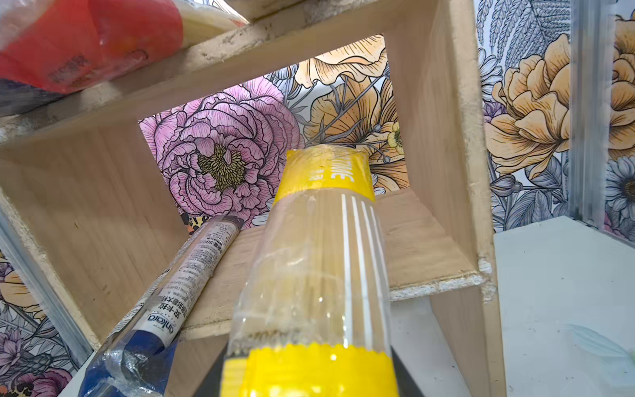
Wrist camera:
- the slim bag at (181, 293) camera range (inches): 11
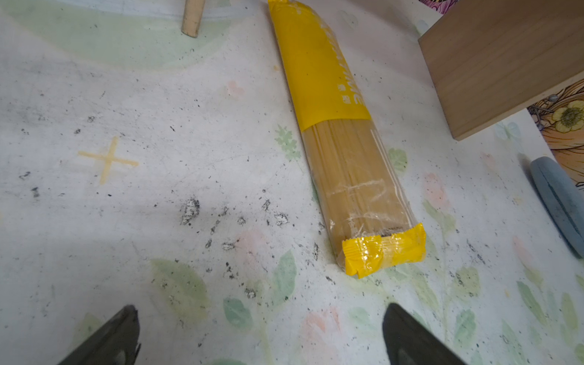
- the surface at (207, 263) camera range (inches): 6
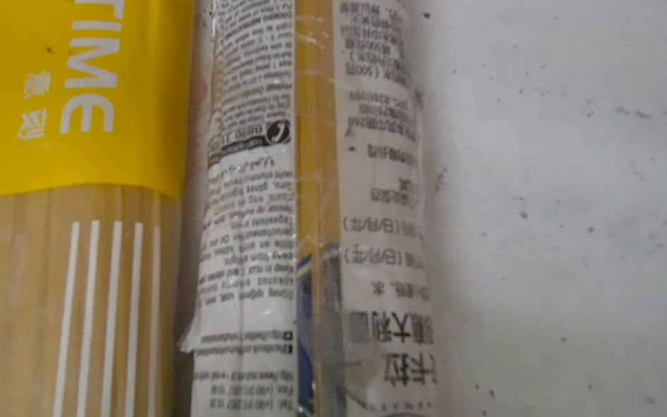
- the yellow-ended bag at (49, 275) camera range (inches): 5
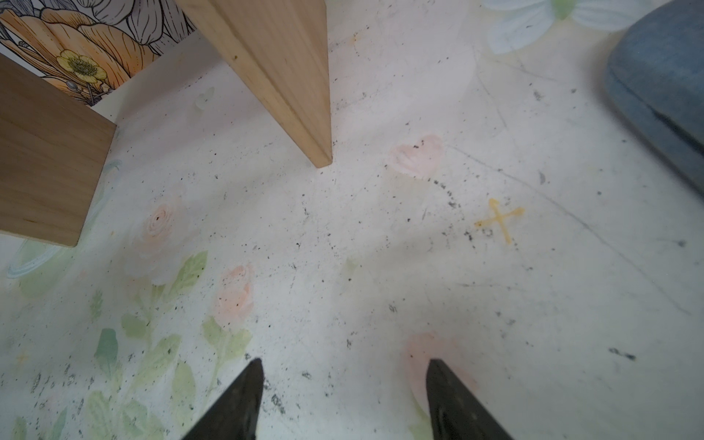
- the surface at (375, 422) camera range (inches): 5
